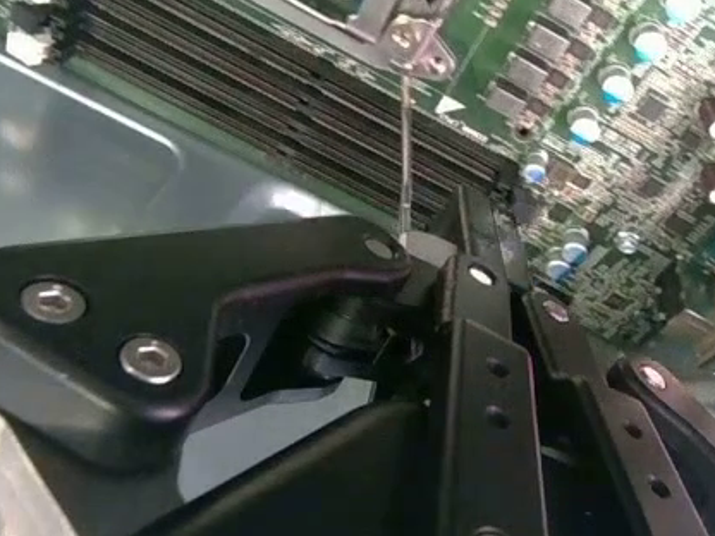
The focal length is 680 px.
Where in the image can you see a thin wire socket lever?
(406, 129)

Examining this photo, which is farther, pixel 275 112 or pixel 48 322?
pixel 275 112

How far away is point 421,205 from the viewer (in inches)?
8.94

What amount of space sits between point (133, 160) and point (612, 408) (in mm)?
171

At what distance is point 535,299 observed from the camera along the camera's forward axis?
0.404 feet

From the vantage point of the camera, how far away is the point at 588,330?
248 mm

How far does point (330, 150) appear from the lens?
22.3cm

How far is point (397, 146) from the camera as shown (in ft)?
0.707

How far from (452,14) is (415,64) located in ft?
0.059

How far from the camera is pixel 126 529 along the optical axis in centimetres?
6.6

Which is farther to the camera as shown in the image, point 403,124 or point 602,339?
point 602,339

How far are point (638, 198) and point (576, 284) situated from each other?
41 millimetres

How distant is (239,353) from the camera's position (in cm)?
9.6

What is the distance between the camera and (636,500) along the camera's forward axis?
76 millimetres

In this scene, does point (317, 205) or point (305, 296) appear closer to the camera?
point (305, 296)

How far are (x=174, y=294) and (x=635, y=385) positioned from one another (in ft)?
0.245

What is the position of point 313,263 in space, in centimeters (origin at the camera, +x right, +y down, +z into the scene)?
(-0.6, -0.1, 9.9)

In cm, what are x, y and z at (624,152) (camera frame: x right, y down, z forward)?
(8.1, -3.5, 19.9)
